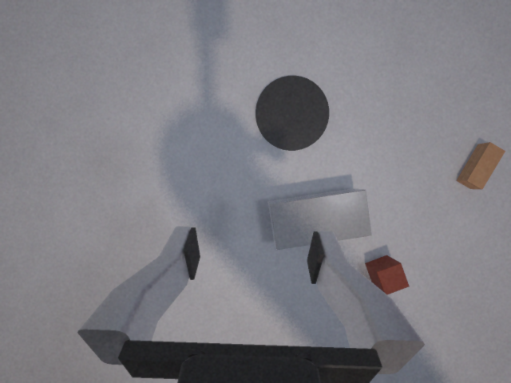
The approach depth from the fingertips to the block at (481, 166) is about one hundred fifty-one millimetres.
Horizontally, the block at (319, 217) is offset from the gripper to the right.
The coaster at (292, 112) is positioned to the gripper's right.
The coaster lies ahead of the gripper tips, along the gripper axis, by one hundred eighty-eight millimetres.
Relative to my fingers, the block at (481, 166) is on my right.
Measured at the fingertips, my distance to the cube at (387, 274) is two hundred four millimetres.
